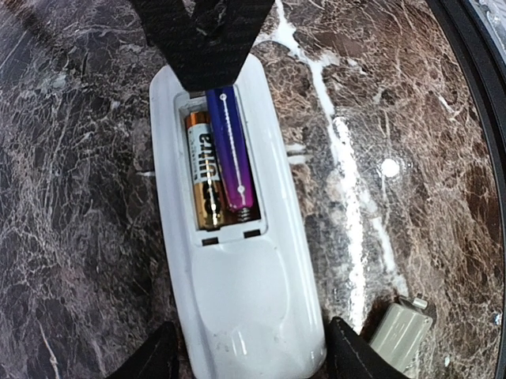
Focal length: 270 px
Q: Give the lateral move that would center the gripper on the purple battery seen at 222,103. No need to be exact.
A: 1 cm to the left
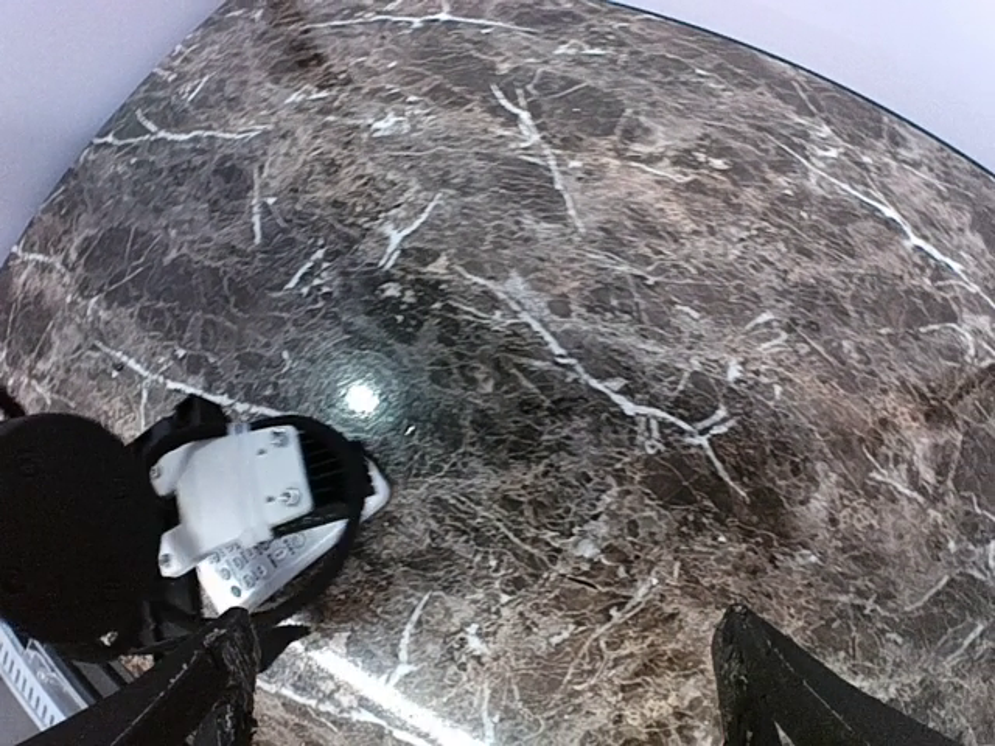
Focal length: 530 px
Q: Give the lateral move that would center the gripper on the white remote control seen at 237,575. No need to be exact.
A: 15 cm to the left
